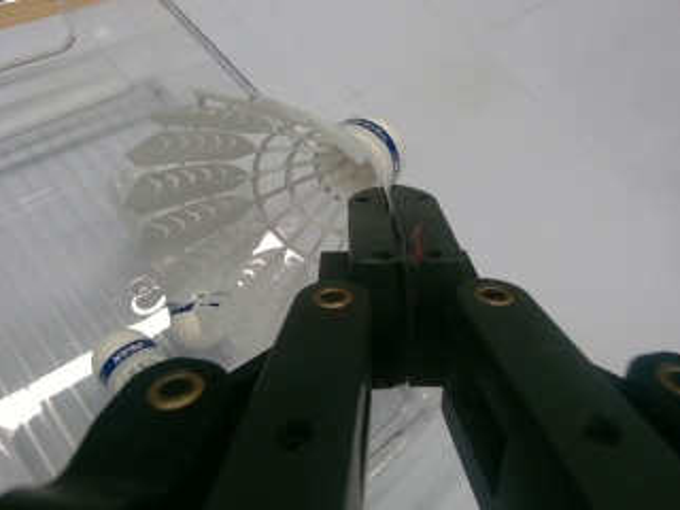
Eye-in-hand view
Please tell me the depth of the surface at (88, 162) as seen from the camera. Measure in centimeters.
26.0 centimeters

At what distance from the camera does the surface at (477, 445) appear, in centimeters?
7.2 centimeters

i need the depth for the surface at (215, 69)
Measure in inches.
12.1 inches

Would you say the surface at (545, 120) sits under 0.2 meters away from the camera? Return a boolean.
false

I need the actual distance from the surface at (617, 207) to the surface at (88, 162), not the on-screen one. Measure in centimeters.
33.8 centimeters

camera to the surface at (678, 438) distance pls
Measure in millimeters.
53 millimeters

